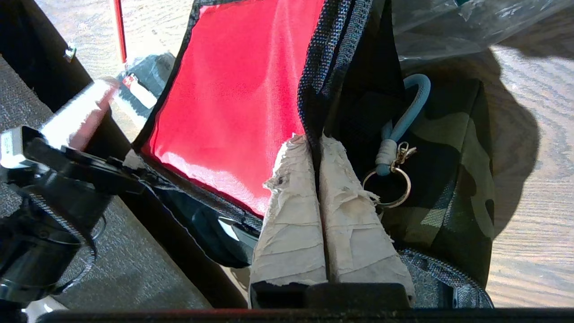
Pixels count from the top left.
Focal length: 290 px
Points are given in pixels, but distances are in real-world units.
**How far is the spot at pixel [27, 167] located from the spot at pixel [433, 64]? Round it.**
39 cm

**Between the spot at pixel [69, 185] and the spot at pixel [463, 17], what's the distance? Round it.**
37 cm

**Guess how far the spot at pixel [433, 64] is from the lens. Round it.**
26 cm

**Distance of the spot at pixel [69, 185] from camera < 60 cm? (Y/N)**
Y

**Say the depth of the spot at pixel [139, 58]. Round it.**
46 cm

